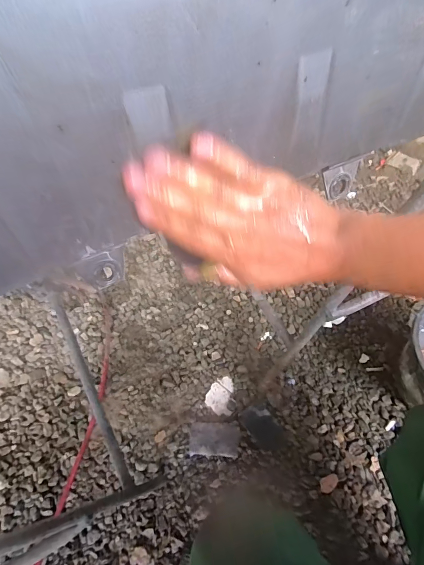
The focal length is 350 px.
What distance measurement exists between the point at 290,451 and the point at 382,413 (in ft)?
0.79

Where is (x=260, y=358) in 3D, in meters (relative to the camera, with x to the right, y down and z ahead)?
(0.131, 0.204, 0.935)

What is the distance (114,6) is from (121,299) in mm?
952

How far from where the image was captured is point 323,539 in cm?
70.4

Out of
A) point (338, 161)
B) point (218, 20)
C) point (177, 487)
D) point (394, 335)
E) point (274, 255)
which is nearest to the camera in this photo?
point (218, 20)

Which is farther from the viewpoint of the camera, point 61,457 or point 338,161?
point 61,457

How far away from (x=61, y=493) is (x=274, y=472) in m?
0.48

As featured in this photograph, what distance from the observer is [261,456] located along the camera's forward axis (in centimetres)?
79.5

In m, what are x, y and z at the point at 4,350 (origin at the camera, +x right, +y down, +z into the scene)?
(-0.599, 0.198, 1.025)

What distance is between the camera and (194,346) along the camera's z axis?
0.96 m

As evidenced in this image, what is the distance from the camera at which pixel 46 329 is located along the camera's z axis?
1.05m

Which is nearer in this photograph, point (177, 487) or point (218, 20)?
point (218, 20)

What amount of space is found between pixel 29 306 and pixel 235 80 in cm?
106.2

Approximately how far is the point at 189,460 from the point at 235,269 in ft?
2.22

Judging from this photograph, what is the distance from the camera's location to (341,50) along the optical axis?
0.820 feet

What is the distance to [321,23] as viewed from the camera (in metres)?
0.23

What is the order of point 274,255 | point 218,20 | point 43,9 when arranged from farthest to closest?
point 274,255 → point 218,20 → point 43,9

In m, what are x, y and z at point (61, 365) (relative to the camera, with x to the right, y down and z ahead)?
(-0.420, 0.232, 0.986)

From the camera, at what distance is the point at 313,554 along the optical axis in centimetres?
45.3

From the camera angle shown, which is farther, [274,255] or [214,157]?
[274,255]

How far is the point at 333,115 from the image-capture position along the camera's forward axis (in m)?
0.29

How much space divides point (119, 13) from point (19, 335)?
3.461 feet

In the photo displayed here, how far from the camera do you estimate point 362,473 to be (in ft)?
2.48
